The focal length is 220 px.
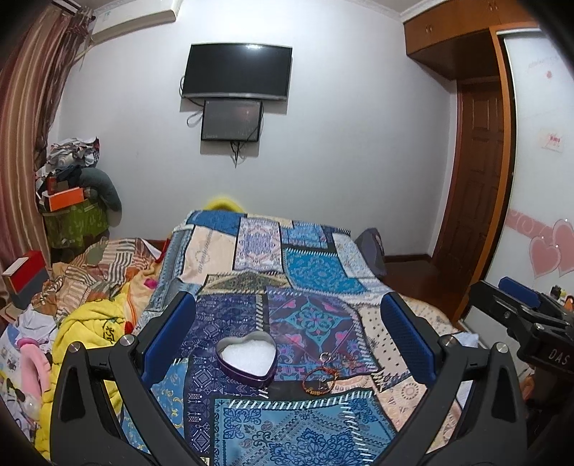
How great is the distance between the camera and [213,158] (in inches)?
55.97

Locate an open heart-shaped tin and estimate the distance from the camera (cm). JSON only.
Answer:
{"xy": [248, 358], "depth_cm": 30.0}

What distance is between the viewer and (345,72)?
4.370ft

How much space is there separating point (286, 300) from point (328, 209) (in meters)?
1.330

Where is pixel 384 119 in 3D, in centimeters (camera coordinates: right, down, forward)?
(78.4, -91.1, 151.1)

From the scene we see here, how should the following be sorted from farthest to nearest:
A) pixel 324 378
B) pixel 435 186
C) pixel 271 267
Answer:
pixel 435 186 > pixel 271 267 > pixel 324 378

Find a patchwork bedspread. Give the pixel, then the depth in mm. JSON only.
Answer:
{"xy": [312, 272], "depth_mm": 743}

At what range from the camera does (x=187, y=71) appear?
1093 millimetres

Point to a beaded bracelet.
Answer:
(319, 380)

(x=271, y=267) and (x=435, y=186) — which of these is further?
(x=435, y=186)

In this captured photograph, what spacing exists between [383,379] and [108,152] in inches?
78.71

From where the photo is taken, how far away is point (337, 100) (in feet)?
4.622

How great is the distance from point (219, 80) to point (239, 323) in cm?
145.7

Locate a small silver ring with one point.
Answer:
(325,357)

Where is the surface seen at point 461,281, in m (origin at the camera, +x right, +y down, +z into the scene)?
(1.605, 0.471, 1.537)

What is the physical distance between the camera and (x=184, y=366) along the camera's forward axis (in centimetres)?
27.7

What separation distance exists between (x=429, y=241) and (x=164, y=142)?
2641mm

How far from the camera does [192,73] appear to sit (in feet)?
3.627

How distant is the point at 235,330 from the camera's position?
0.376 m

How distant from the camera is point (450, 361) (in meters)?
0.052

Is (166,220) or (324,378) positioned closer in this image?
(324,378)
